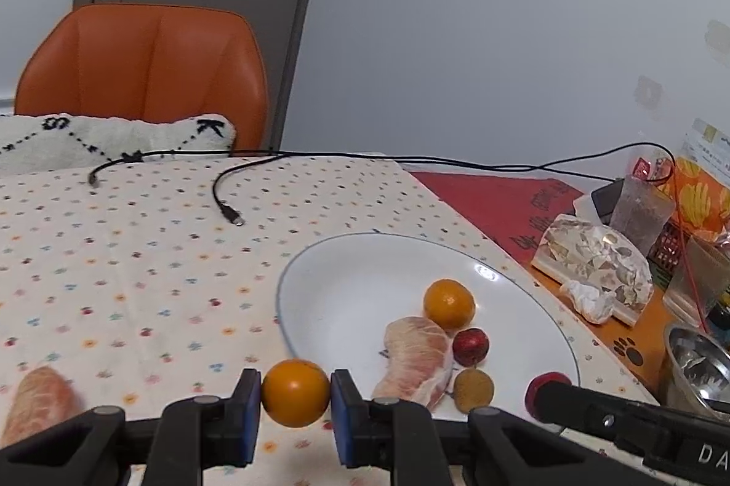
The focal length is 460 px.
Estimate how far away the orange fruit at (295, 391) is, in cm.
14.9
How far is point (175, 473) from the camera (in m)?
0.073
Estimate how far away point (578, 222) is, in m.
0.425
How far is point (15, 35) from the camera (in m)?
1.177
